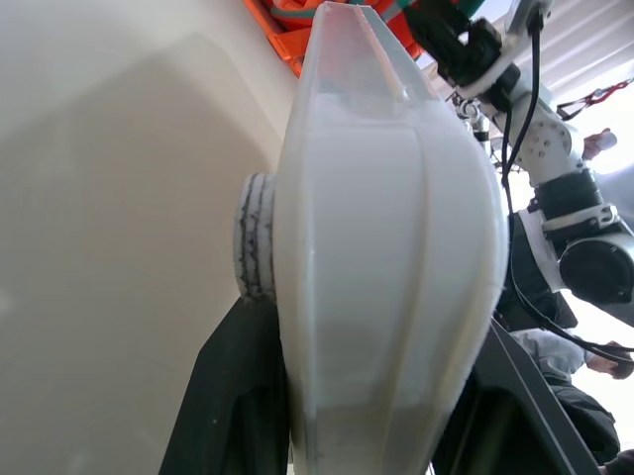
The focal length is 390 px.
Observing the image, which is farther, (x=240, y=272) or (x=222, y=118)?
(x=222, y=118)

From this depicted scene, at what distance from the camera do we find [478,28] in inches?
12.56

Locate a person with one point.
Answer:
[581, 396]

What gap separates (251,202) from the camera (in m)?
0.069

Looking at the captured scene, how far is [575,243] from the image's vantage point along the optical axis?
35.1 cm

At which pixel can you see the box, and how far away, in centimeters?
[385, 246], 5.4 centimeters

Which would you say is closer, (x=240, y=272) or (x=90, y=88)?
(x=240, y=272)

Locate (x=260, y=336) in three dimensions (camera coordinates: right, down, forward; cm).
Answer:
(-0.9, 1.6, 6.5)

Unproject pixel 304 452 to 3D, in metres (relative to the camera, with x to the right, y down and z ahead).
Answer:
(-0.002, 0.034, 0.062)

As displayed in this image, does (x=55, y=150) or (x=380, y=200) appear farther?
(x=55, y=150)

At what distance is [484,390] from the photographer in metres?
0.058

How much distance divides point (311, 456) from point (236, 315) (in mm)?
27

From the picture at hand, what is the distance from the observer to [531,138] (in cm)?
35.5

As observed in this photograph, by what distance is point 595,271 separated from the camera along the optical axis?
1.107ft

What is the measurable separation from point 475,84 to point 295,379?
0.350m

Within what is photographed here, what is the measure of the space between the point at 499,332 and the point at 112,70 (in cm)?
20.0

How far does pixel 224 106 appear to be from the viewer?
0.873 feet

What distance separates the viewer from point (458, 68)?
13.18 inches
